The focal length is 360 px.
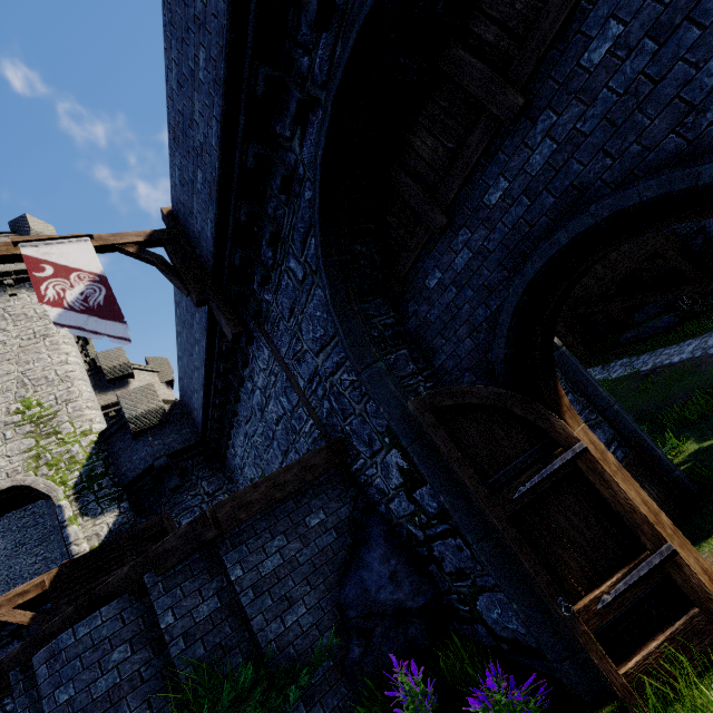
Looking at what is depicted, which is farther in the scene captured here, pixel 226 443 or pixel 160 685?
pixel 226 443

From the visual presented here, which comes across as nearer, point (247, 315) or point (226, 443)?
point (247, 315)

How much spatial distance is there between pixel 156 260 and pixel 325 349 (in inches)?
188

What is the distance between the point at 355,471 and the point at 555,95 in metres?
5.83

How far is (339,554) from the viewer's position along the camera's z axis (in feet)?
19.3

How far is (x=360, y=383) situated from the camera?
18.1ft

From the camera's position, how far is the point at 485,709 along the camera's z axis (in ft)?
12.8

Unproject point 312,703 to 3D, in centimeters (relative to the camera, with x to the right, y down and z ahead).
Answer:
(-59, 462, 474)

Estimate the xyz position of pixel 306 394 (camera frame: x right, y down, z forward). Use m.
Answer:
(-0.99, 0.77, 7.11)

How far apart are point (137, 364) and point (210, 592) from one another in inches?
811

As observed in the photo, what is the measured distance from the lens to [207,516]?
5078 mm

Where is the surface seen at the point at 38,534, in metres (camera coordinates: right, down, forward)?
(-23.07, 12.89, 25.86)

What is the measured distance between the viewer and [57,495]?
13.1 m

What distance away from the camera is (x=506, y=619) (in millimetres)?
4562

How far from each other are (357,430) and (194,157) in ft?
19.2

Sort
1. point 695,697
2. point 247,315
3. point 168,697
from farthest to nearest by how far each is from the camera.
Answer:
point 247,315
point 168,697
point 695,697

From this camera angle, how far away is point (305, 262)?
5695mm

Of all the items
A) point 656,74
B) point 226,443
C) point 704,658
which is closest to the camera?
point 656,74

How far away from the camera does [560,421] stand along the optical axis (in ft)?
13.3

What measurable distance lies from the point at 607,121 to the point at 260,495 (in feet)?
19.9

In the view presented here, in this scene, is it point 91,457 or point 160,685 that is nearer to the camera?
point 160,685

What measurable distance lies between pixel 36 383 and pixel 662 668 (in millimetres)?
20191

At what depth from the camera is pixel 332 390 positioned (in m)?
6.26
